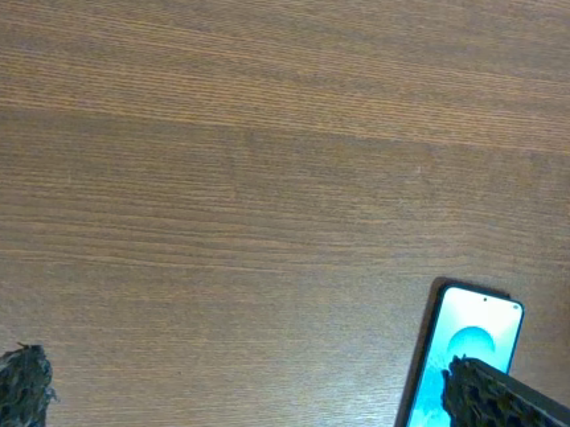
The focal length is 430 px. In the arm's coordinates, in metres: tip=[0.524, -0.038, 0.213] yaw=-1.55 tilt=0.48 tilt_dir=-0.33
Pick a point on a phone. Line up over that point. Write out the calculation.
Phone: at (476, 315)
Going straight down, the gripper lands at: (200, 270)
Offset right in the picture ≈ 0.220 m
Offset up in the picture ≈ -0.039 m
Picture right, in the arm's axes = (cos(yaw), sin(yaw)) = (cos(-1.55), sin(-1.55)) = (0.021, -1.000)
Picture up, in the arm's axes = (-sin(yaw), cos(yaw)) = (1.000, 0.021)
Move = offset right * picture right + offset up * picture up = 0.220 * (0.021, -1.000) + (-0.039) * (1.000, 0.021) = (-0.034, -0.221) m
Goal = tip + move = (0.524, -0.038) + (-0.034, -0.221) = (0.490, -0.259) m
Length of the move = sqrt((-0.034)^2 + (-0.221)^2) = 0.224 m
Lined up before the move (within 0.02 m)? 0.224 >= 0.02, so no
